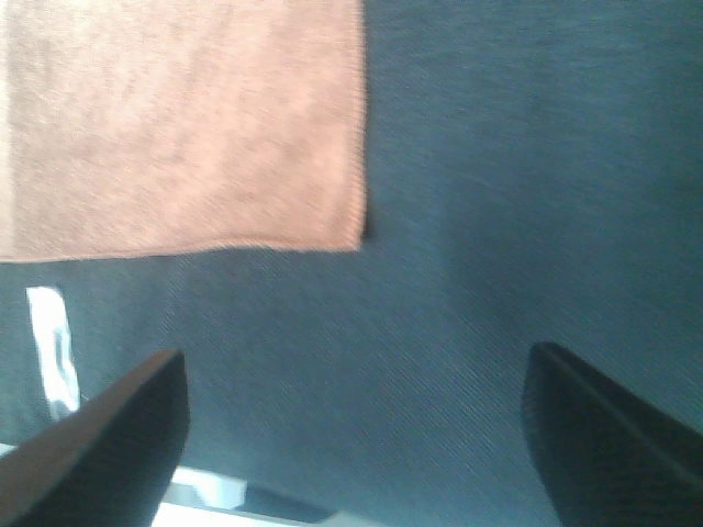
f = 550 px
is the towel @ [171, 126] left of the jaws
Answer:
Yes.
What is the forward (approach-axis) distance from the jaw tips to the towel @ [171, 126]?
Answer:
Around 0.182 meters.
